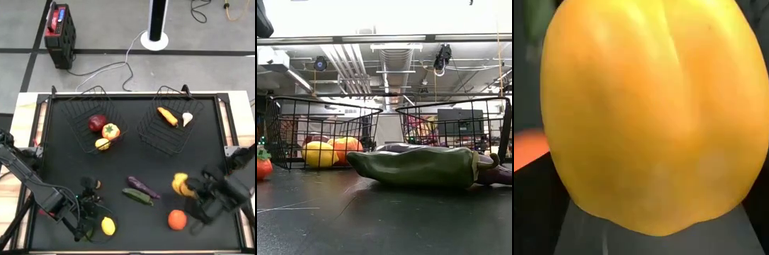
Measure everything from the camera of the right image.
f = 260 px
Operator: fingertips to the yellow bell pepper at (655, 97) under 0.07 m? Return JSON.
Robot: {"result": true}
